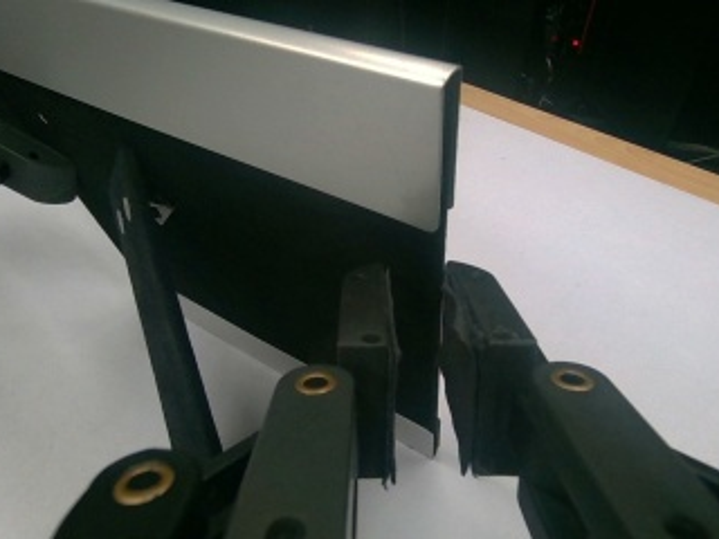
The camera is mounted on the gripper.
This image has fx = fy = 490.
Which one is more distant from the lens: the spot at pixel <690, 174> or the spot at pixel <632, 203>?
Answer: the spot at pixel <690, 174>
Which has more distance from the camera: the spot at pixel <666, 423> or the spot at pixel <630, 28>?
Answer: the spot at pixel <630, 28>
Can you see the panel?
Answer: yes
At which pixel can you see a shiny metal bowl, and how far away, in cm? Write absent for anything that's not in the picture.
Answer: absent
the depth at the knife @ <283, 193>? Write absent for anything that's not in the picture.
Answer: absent
